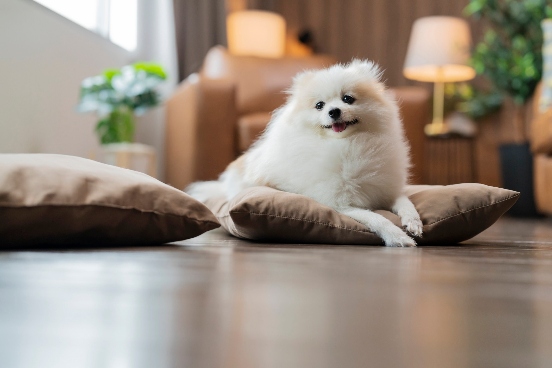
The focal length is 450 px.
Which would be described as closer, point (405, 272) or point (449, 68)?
point (405, 272)

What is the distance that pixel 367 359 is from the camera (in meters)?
0.38

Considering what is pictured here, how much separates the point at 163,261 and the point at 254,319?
38 cm

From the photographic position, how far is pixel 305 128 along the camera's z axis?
128 cm

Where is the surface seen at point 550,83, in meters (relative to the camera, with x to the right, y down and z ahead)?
(1.69, -0.62, 2.77)

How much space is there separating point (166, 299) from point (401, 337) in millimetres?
274

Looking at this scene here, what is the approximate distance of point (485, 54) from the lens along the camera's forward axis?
384cm

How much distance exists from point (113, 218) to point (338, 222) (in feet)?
1.69

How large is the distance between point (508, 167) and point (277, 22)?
240 cm

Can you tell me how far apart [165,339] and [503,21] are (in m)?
4.17

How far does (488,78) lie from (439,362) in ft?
13.6

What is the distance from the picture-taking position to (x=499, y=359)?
376 millimetres

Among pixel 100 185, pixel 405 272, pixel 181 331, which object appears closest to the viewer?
pixel 181 331

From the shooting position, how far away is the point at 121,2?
3812 mm

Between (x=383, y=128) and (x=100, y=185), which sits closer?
(x=100, y=185)

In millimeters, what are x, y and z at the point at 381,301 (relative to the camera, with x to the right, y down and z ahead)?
(125, 140, 535)

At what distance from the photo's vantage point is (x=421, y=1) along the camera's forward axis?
15.3ft

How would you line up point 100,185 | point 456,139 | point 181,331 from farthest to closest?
point 456,139
point 100,185
point 181,331

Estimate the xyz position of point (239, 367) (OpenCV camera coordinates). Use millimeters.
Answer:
(-29, 146, 358)

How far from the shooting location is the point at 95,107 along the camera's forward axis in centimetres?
287

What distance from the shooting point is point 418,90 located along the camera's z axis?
2891 mm

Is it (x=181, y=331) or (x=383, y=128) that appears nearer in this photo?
(x=181, y=331)

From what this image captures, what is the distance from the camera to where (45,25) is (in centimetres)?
277
